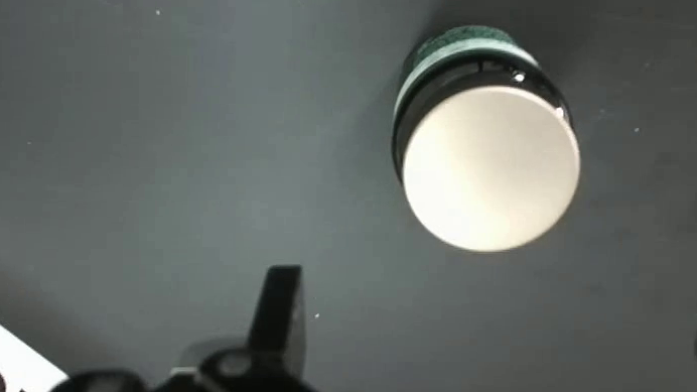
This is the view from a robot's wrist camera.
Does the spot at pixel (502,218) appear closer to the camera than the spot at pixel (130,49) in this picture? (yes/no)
yes
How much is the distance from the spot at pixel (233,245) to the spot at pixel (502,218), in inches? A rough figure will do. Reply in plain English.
approx 7 in
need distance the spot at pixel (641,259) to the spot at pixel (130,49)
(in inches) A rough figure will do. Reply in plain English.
Somewhere around 10 in.
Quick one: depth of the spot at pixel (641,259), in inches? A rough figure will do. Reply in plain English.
Estimated at 14 in.
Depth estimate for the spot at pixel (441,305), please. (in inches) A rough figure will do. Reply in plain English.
15 in from the camera.
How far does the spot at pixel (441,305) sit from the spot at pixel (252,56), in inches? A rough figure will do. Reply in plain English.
6 in
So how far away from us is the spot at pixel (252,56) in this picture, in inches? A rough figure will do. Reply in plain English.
I'd say 13 in.
